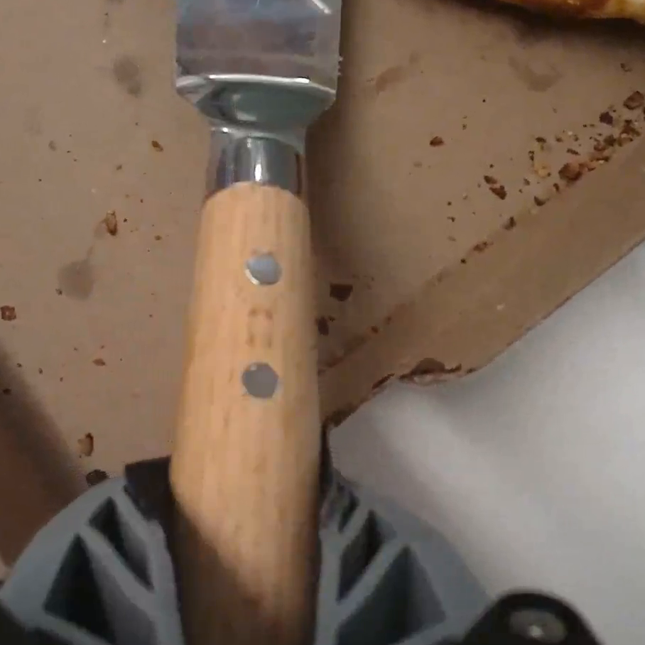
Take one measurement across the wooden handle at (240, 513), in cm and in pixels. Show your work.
True size ≈ 1.9 cm
Edge pixels: (179, 513), (316, 515)
Size in the image = √((316 - 179)² + (515 - 513)²) = 137 px
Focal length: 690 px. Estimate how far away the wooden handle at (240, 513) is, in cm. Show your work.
Distance from the camera = focal length · true size / size in the image = 690 · 1.9 / 137 = 9.6 cm
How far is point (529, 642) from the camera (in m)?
0.071
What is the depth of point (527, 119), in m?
0.189
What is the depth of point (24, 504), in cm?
14.3
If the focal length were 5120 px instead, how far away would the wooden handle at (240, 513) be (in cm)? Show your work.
Distance from the camera = focal length · true size / size in the image = 5120 · 1.9 / 137 = 71.0 cm
